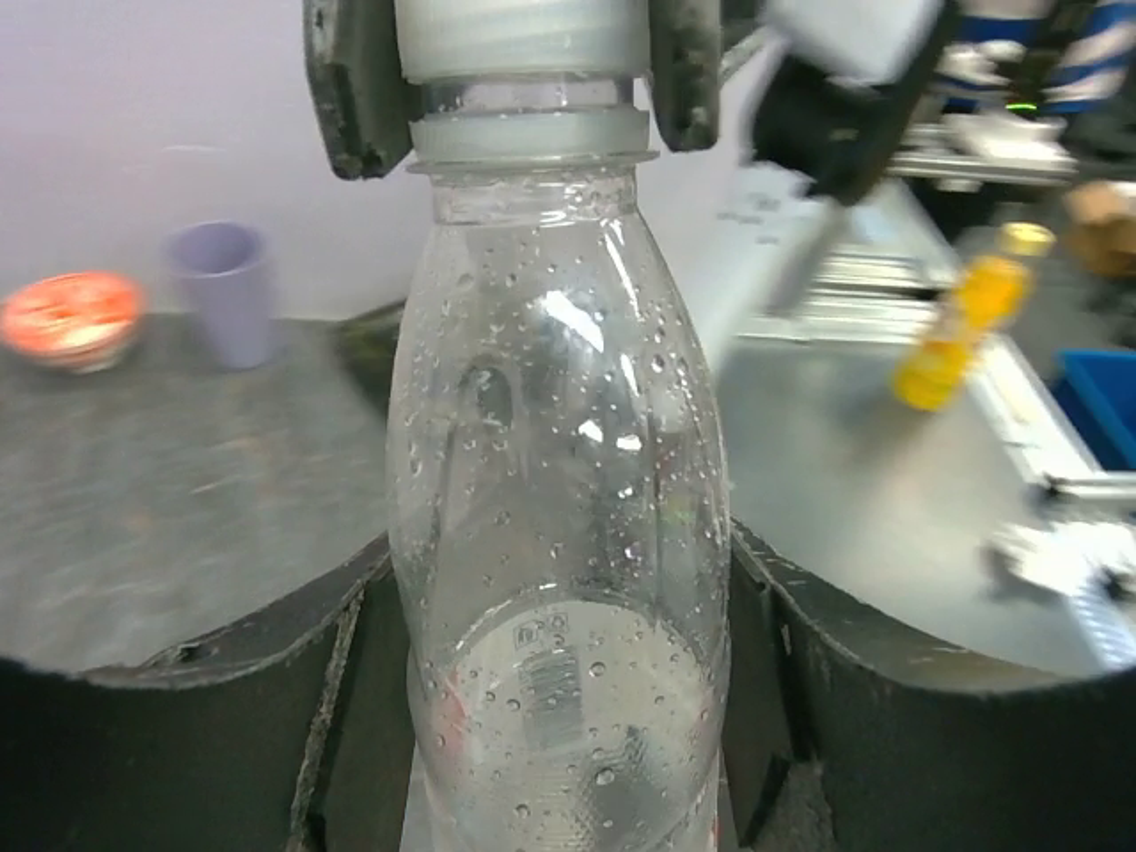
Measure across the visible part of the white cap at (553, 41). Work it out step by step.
Physical span: about 2.9 cm
Endpoints: (398, 41), (648, 41)
Apparent span = 648 - 398 = 250 px
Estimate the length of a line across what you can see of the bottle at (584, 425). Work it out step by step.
Physical span: about 4.8 cm
Endpoints: (389, 425), (717, 425)
Apparent span = 717 - 389 = 328 px
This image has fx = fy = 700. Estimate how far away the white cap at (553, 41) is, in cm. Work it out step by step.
Depth = focal length * physical span / apparent span = 700 * 2.9 / 250 = 8.1 cm
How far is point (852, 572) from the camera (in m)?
0.633
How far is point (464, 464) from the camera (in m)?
0.091
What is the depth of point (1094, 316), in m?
2.430
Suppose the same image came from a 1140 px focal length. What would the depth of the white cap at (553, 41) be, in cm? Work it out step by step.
Depth = focal length * physical span / apparent span = 1140 * 2.9 / 250 = 13.2 cm
